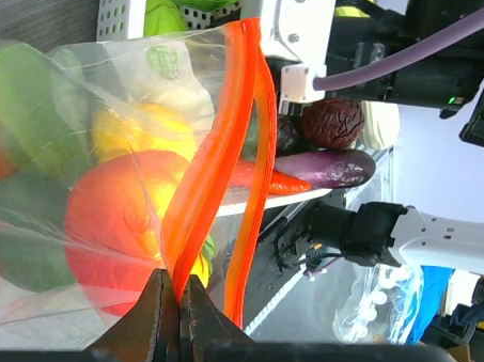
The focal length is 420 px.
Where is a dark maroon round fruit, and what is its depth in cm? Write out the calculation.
Location: (330, 124)
Opposite edges: (299, 123), (363, 123)
Size in pixels = 363 − 299 = 64 px
Real size ≈ 6.7 cm
Distance = focal length × real size ÷ size in pixels = 420 × 6.7 ÷ 64 = 44.0 cm
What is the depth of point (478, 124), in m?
0.25
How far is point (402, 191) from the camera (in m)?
0.88
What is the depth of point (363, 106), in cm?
44.9
